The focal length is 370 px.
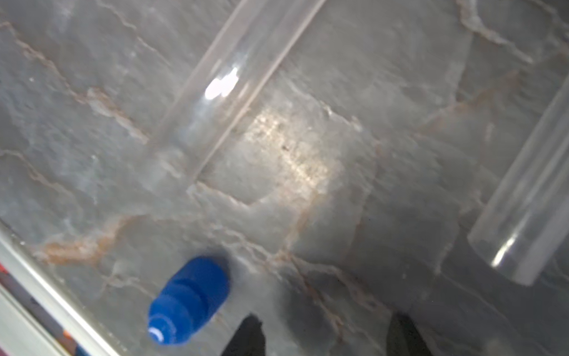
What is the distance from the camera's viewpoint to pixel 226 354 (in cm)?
8.7

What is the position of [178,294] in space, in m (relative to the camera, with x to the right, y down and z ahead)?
(-0.027, 0.028, 0.107)

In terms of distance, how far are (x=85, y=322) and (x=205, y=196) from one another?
2.67 inches

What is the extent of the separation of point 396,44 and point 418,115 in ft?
0.054

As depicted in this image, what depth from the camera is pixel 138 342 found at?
0.447 feet

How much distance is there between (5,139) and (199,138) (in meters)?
0.071

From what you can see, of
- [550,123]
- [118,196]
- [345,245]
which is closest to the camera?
[550,123]

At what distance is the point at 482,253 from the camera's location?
90 mm

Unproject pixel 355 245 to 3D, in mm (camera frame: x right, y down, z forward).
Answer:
(19, 16, 101)

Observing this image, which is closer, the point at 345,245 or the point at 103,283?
the point at 345,245

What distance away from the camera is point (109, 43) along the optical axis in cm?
10.9

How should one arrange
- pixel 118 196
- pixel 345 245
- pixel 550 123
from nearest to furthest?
1. pixel 550 123
2. pixel 345 245
3. pixel 118 196

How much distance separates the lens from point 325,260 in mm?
105

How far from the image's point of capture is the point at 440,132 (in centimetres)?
8.5

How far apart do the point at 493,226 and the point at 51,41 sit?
0.132 meters

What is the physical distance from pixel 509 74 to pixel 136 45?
0.097m

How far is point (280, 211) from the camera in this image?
105mm

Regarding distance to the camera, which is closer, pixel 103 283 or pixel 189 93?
pixel 189 93

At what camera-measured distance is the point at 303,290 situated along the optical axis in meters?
0.110

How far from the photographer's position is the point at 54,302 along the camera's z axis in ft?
0.477

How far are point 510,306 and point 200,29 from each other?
4.04 inches

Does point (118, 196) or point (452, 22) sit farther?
point (118, 196)

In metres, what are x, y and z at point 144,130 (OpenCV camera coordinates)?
(-0.040, -0.014, 0.113)
